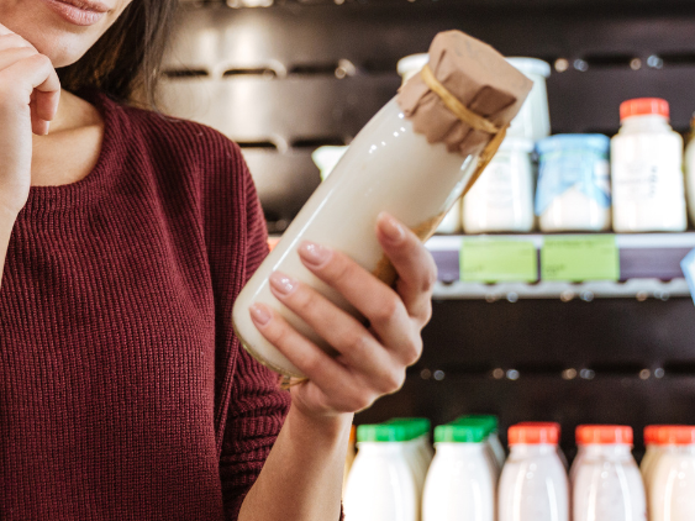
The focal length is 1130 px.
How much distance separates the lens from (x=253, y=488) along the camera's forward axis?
0.89 m

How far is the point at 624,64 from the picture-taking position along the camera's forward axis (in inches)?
73.3

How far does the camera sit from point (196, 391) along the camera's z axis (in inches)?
34.1

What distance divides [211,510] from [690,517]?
89cm

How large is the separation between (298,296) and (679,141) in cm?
101

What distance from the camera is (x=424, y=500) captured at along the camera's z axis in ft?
5.28

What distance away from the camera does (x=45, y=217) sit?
0.85 metres

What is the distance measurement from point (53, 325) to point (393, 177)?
278 millimetres

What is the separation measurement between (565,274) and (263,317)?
2.63 ft

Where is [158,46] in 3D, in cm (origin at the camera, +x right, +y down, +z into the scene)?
(-18, -20, 106)

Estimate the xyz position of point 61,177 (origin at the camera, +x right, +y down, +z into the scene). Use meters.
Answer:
(-0.23, -0.07, 0.90)

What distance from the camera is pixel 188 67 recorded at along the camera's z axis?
1.96 m

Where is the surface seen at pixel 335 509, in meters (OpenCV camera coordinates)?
(-0.01, 0.19, 0.90)

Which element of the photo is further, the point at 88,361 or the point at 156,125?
the point at 156,125

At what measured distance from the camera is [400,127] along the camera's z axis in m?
0.71

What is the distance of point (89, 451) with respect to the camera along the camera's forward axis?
2.62ft

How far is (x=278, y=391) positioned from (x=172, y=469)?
0.54 ft

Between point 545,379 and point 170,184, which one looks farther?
point 545,379

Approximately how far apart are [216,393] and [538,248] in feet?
2.14

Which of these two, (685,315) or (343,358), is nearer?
(343,358)

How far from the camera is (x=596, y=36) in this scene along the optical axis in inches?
73.2

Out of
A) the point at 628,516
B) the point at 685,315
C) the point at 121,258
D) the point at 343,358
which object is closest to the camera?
the point at 343,358

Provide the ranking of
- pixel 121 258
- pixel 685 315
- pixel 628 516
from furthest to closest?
pixel 685 315
pixel 628 516
pixel 121 258
